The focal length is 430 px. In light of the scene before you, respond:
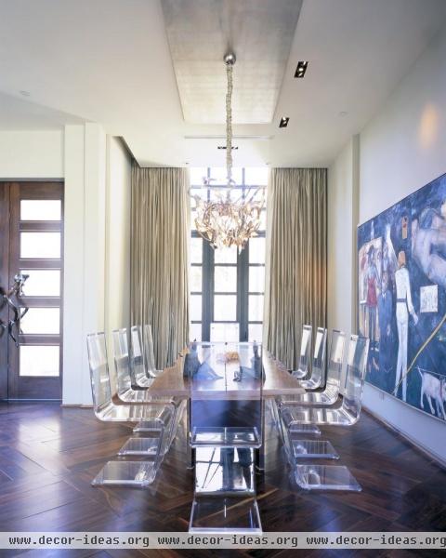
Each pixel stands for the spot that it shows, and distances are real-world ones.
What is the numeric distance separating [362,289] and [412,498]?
281 centimetres

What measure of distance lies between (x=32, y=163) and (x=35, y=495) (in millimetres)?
4212

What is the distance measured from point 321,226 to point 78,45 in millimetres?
4568

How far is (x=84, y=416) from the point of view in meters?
4.88

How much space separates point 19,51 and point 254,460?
402 centimetres

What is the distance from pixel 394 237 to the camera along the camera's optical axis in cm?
433

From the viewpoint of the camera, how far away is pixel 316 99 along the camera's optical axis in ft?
15.2

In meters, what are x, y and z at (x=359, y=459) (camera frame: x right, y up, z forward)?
(1.12, -1.48, 3.54)

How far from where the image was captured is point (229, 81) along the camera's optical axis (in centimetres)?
408

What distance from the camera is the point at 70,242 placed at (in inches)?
213

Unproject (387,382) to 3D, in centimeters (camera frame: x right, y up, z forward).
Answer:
(168, -106, 440)

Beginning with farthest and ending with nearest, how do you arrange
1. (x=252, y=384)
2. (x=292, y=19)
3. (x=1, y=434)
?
(x=1, y=434)
(x=292, y=19)
(x=252, y=384)

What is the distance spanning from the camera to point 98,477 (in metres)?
3.10

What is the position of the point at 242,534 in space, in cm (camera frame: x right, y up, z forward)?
(11, -139, 234)

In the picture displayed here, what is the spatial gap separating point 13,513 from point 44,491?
320 mm

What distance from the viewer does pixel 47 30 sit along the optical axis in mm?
3521

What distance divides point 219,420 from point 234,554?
796 mm

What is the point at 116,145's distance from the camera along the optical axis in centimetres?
610

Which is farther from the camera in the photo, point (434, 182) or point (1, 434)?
point (1, 434)

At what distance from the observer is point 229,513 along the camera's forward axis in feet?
8.45

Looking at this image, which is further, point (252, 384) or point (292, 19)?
point (292, 19)

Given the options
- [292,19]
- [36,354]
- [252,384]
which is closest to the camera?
[252,384]

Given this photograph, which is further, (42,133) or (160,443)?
(42,133)
